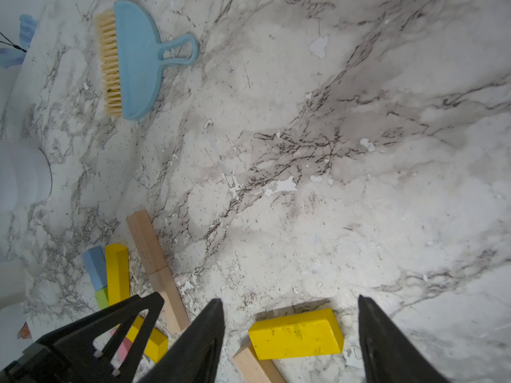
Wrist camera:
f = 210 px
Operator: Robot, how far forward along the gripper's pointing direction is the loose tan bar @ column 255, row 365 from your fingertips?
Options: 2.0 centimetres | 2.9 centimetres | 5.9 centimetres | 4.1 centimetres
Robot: 5.9 centimetres
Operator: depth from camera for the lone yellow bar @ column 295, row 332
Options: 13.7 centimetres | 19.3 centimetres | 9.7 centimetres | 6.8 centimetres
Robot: 19.3 centimetres
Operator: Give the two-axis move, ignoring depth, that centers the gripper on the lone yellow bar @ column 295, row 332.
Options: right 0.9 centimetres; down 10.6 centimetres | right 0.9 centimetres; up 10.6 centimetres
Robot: right 0.9 centimetres; down 10.6 centimetres
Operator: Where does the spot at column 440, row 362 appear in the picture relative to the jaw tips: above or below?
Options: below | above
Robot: below
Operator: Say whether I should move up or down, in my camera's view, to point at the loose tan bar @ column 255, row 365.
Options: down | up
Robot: down
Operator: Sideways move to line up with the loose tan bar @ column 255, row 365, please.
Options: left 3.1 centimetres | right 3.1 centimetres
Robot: left 3.1 centimetres
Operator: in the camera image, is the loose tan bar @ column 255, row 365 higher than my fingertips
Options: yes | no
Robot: no
